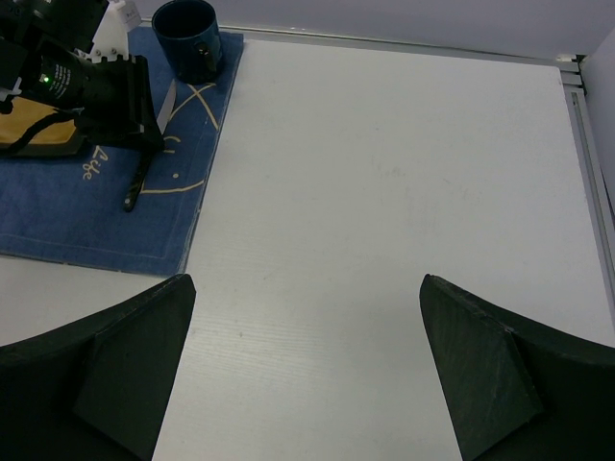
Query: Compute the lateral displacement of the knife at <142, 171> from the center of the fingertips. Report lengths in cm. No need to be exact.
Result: left: 21 centimetres
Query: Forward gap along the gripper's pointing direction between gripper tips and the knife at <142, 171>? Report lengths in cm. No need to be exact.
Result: approx. 30 centimetres
